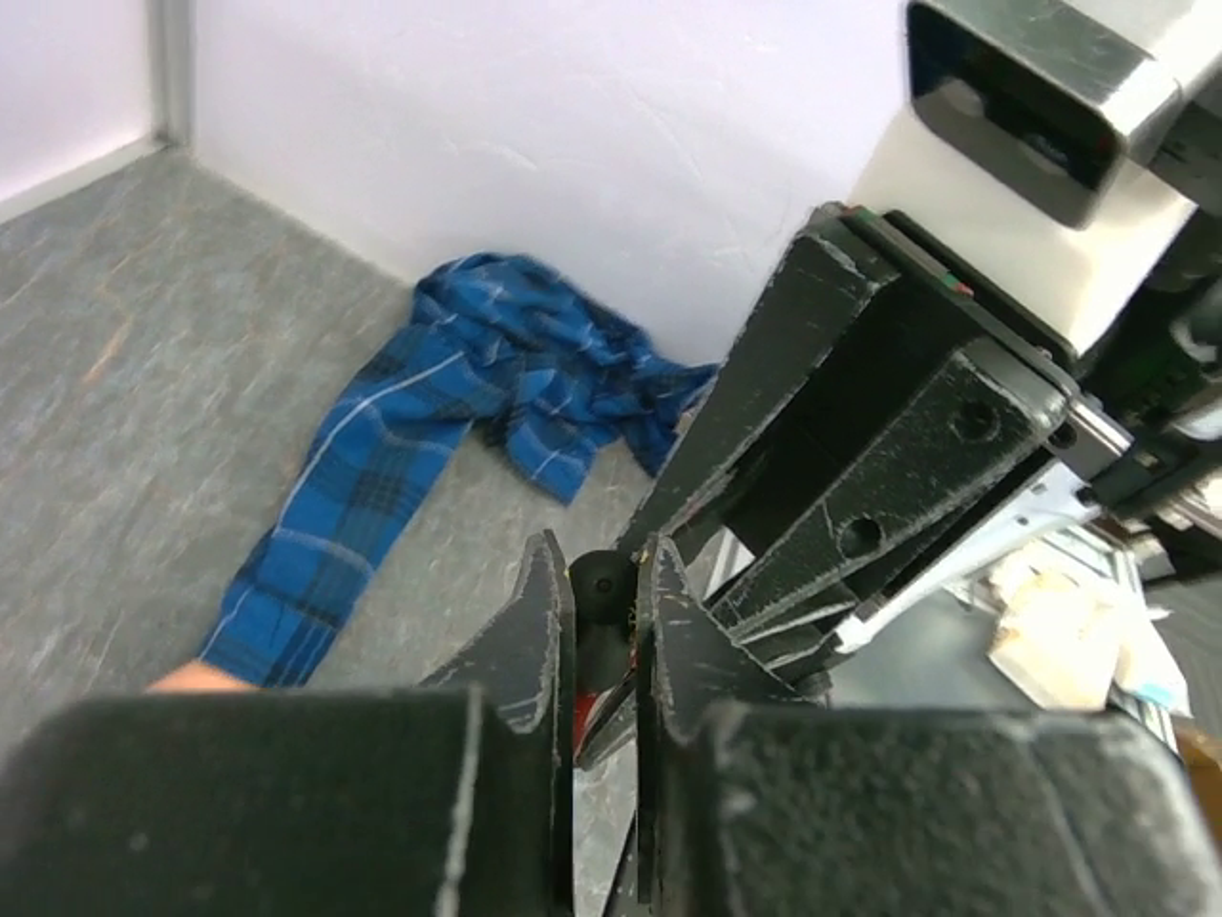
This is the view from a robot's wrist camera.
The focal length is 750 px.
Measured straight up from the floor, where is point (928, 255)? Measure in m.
0.486
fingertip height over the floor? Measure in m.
0.427
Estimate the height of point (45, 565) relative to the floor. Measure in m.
0.000
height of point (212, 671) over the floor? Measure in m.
0.042
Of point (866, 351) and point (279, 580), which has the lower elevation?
point (279, 580)
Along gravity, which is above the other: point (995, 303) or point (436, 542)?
point (995, 303)
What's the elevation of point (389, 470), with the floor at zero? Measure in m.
0.053
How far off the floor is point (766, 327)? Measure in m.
0.461
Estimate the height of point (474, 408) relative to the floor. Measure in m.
0.051
